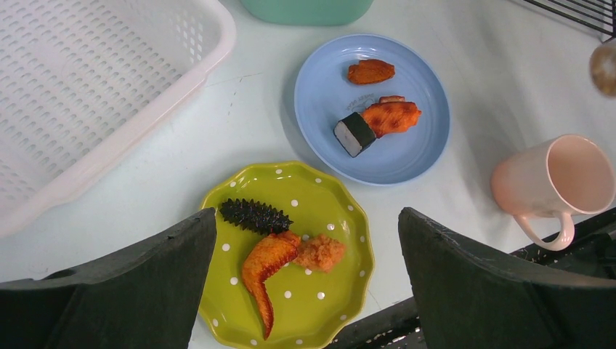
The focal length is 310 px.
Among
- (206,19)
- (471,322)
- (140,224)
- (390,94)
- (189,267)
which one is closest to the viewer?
(471,322)

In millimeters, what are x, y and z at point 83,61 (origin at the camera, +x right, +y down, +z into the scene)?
(-250, -125, 341)

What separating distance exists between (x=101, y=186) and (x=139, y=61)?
0.480 feet

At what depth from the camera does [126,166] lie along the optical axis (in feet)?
1.078

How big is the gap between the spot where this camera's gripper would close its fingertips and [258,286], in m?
0.181

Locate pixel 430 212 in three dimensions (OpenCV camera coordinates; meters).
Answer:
(0.148, 0.046, 0.384)

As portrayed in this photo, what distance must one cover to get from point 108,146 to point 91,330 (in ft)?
0.690

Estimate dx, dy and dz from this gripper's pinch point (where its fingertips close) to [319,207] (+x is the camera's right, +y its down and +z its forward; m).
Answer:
(0.012, 0.017, 0.200)

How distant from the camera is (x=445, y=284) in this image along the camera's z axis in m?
0.098

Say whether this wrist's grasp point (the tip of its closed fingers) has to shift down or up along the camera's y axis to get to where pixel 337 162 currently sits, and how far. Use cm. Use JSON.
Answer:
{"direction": "up", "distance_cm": 3.4}

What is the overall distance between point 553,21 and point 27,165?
29.16 inches

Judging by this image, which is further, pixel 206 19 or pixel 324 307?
pixel 324 307

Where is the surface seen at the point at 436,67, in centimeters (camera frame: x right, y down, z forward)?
(17.8, -15.0, 43.7)

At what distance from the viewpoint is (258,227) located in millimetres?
315

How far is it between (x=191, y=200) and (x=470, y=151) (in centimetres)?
35.5

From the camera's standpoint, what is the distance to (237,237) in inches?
12.82

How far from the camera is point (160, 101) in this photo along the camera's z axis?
25.4cm

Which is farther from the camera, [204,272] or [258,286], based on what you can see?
[258,286]

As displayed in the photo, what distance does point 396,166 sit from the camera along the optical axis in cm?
38.3

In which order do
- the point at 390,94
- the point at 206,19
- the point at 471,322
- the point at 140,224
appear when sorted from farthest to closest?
the point at 390,94 > the point at 140,224 > the point at 206,19 > the point at 471,322

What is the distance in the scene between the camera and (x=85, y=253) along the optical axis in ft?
0.993

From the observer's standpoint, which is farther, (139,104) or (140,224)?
(139,104)

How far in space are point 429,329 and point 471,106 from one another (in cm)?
39.9

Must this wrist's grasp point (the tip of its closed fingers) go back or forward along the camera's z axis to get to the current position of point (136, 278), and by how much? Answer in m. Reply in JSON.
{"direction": "back", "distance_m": 0.067}

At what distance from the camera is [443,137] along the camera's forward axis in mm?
388

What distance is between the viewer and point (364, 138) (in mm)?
341

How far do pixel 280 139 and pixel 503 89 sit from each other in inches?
13.28
